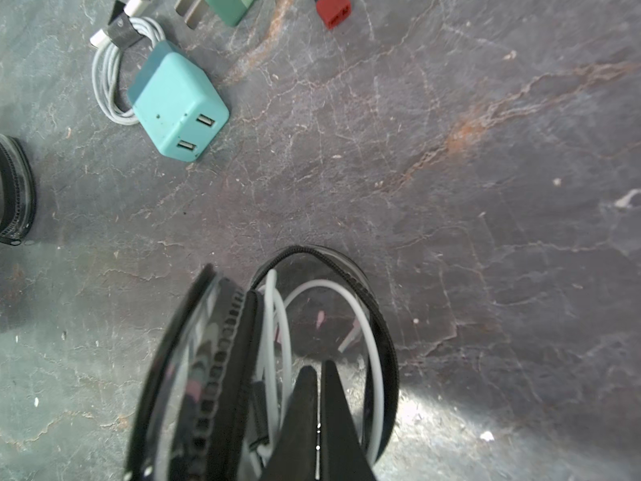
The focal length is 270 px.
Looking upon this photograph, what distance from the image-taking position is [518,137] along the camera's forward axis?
10.5 centimetres

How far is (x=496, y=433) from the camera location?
0.11 m

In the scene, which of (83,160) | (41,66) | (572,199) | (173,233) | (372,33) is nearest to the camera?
(572,199)

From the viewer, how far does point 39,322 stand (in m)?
0.23

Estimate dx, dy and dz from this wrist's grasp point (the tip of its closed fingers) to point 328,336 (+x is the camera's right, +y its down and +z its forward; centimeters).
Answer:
(0.5, -0.4, 3.8)

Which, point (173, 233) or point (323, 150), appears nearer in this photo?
point (323, 150)

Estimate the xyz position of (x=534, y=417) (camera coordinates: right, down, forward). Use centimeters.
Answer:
(8.0, 6.2, 10.4)

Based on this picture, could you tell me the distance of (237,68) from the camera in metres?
0.15

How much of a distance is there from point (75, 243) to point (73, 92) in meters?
0.12

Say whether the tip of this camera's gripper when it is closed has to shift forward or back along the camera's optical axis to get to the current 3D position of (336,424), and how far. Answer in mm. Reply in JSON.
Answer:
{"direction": "back", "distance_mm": 24}

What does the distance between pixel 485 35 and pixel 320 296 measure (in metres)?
0.13

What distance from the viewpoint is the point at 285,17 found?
5.55 inches

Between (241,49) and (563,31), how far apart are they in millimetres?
149

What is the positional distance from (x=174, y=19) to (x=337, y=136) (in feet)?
0.47

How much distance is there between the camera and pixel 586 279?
0.10 m

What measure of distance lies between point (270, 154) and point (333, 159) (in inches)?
1.45

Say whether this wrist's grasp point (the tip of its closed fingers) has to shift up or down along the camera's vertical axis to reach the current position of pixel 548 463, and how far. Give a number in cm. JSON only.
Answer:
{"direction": "down", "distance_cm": 2.9}

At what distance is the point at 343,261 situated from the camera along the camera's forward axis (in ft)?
0.43

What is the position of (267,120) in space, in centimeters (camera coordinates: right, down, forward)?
(-2.9, -6.2, 14.6)

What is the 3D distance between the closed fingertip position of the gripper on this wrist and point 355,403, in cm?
4.5

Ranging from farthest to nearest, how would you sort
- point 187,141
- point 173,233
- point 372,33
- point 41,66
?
point 41,66 > point 173,233 > point 187,141 > point 372,33

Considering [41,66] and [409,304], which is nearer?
[409,304]

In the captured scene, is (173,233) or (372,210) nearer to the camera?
(372,210)

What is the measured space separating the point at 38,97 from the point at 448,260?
0.36m

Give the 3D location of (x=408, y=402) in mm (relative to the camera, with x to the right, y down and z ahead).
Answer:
(38, 66, 121)

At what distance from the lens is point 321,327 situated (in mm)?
136

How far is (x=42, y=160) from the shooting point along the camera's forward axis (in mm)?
232
